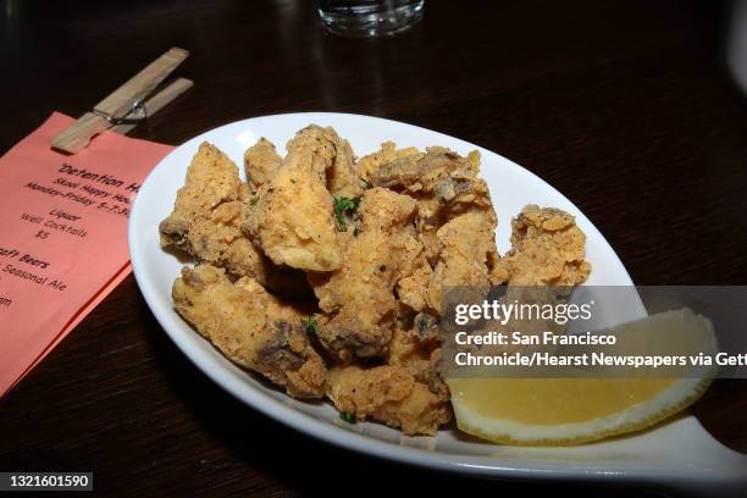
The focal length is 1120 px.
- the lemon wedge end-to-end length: 71mm
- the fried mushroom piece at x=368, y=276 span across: 26mm
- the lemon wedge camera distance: 300mm
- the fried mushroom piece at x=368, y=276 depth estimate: 335mm
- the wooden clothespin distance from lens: 505mm
